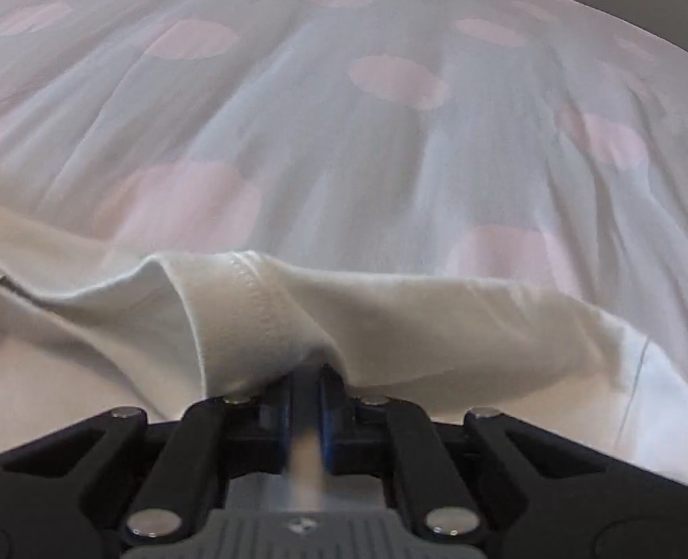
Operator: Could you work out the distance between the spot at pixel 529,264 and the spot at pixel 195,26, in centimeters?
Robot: It's about 26.6 centimeters.
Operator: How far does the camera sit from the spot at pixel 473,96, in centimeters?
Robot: Its depth is about 29.8 centimeters.
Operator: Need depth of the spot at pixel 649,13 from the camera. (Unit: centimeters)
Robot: Roughly 100.5 centimeters from the viewpoint.
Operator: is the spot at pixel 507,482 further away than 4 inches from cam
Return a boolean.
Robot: false
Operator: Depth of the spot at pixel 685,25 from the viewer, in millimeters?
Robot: Around 985 millimeters.
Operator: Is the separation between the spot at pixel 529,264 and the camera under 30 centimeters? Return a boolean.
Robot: true
